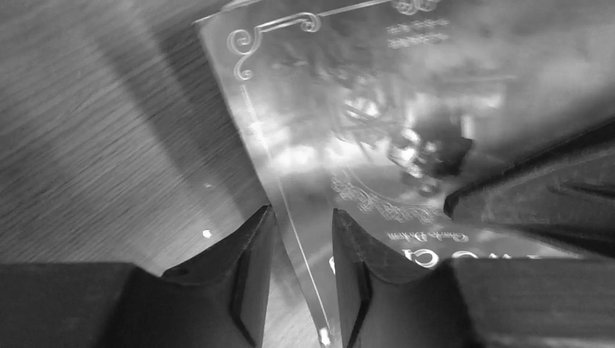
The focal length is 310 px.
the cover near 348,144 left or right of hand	Right
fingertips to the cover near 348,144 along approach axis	20mm
